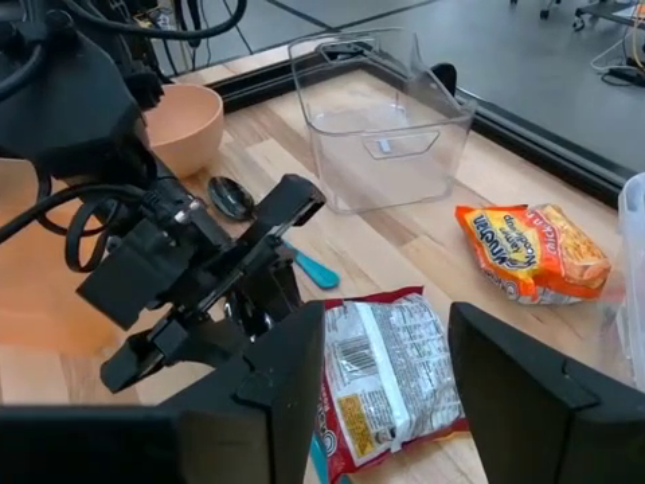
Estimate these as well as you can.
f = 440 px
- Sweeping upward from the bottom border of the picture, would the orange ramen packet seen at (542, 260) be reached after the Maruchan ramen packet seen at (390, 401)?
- Yes.
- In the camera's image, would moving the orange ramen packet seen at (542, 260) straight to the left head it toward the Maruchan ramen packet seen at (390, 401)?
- Yes.
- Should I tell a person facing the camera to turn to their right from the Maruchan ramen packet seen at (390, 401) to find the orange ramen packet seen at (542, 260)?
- No.
